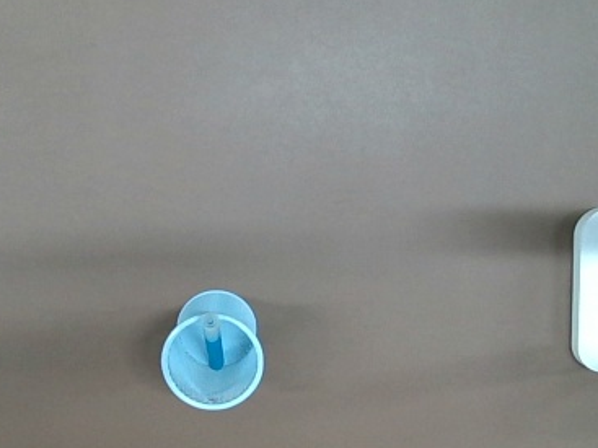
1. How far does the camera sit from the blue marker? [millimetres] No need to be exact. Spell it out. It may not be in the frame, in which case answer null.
Six hundred eleven millimetres.
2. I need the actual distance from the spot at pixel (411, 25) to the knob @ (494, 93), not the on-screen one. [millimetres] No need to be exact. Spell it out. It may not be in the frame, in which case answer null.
null
